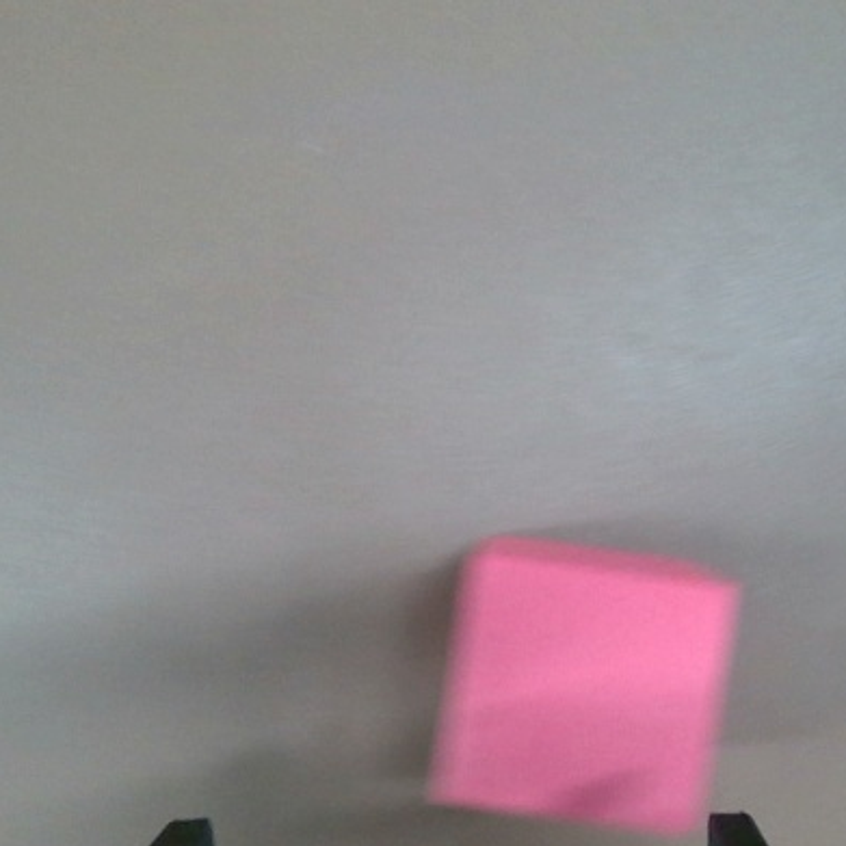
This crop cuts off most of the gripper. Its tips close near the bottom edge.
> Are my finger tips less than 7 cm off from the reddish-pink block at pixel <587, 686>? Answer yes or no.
Yes
